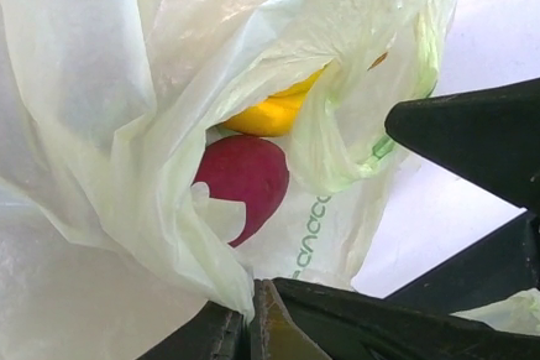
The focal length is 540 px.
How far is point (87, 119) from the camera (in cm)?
16.5
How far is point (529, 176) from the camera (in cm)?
18.7
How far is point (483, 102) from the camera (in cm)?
17.7
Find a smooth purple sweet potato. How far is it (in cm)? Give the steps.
Location: (241, 171)
Opposite edges: (222, 139), (268, 218)
Size in the image = sqrt((268 - 222)^2 + (218 - 139)^2) = 91 px
Real size ≈ 4.4 cm
Distance from the camera = focal length * real size / size in the image = 540 * 4.4 / 91 = 26.1 cm
